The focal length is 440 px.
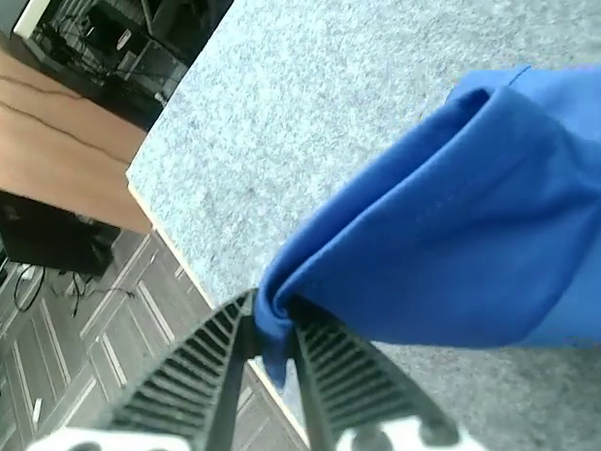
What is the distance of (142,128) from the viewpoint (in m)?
1.392

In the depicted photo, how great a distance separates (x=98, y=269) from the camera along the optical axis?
168.9 centimetres

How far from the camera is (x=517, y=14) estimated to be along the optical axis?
23.7 cm

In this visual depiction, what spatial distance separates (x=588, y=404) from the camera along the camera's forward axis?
172 millimetres

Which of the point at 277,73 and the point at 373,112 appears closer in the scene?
the point at 373,112

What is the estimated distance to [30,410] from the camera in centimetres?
174.4

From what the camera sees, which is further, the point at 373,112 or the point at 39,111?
the point at 39,111

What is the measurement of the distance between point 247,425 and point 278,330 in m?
1.098

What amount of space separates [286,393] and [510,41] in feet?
0.752

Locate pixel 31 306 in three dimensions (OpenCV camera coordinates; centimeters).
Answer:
(-121.9, 36.9, 197.9)

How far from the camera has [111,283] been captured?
1.661 m

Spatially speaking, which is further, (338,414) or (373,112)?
(373,112)

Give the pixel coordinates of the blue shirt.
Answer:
[454,235]

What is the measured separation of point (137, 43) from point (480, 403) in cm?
144.3

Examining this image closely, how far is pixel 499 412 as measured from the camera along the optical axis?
19.0 cm

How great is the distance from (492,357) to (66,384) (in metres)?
1.829

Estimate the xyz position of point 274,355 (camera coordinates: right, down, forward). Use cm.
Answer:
(-0.7, 3.6, 12.2)

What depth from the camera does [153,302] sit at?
4.870ft
